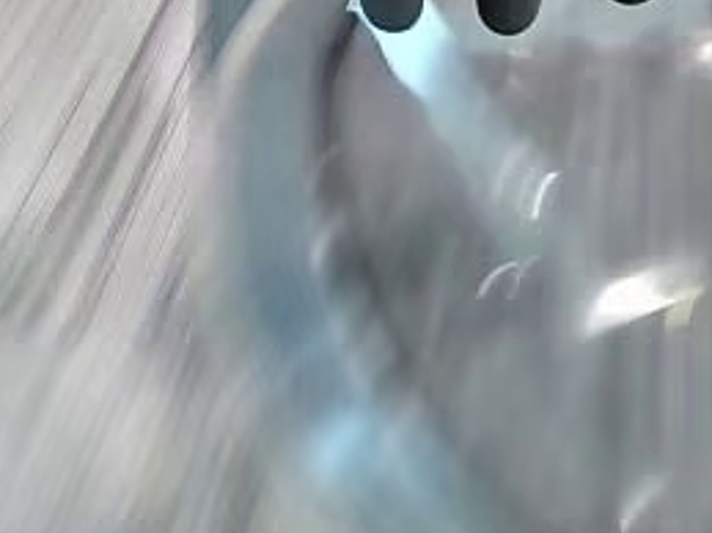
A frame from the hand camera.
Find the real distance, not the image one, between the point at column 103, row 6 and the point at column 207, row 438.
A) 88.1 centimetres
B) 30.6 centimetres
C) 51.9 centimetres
B

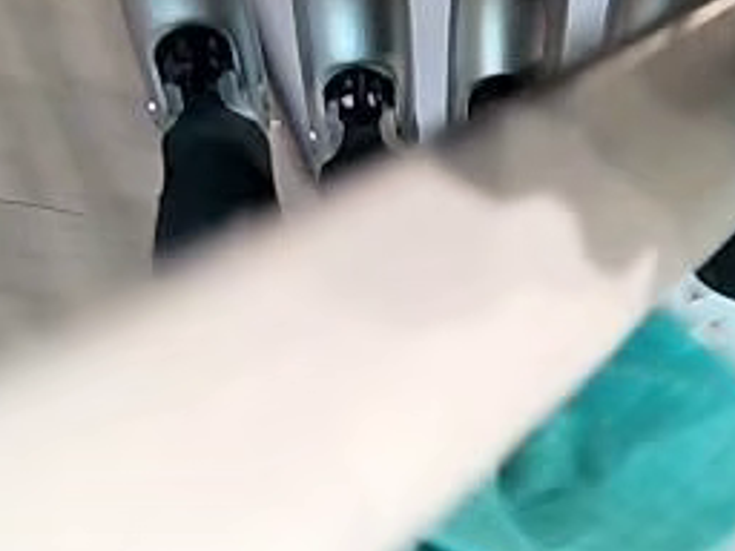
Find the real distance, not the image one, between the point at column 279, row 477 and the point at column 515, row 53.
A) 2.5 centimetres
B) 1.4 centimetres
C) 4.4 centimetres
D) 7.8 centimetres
D

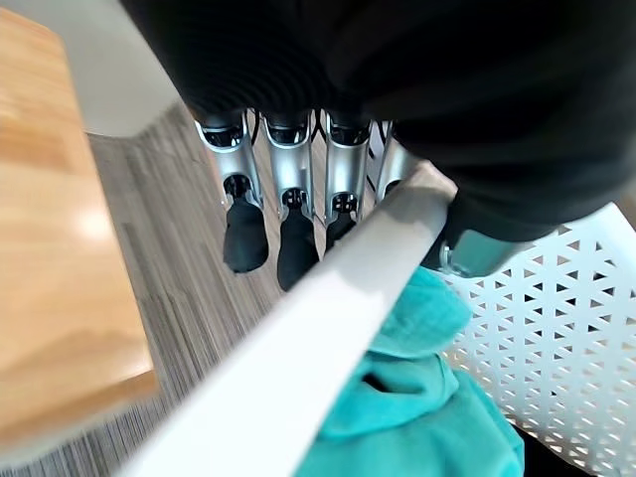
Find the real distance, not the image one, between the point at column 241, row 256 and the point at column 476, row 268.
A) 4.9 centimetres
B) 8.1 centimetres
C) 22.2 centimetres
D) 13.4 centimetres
B

